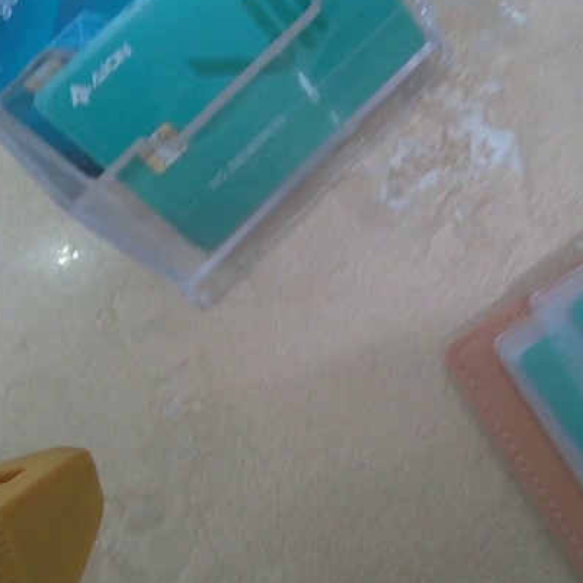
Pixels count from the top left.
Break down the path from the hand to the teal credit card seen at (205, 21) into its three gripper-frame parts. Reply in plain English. Using the gripper's own axes, the move from the fingertips to the teal credit card seen at (205, 21) is 42mm to the left, 63mm up and 81mm forward.
